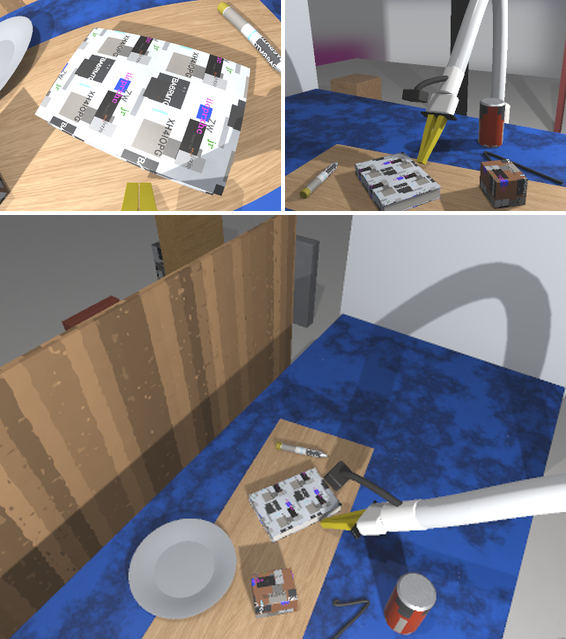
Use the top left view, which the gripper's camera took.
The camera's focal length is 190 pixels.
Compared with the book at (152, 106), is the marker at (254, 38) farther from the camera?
Yes.
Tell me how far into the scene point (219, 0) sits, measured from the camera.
The camera depth at point (219, 0) is 246 millimeters.
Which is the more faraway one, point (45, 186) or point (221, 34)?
Of the two, point (45, 186) and point (221, 34), the farther is point (221, 34).
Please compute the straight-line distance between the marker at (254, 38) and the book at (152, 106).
The 3D distance between the marker at (254, 38) and the book at (152, 106) comes to 157 millimeters.
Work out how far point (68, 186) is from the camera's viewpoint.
The distance between the lens and point (68, 186) is 150 millimeters.
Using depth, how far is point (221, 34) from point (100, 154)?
A straight line from point (221, 34) to point (100, 154) would be 199 millimeters long.
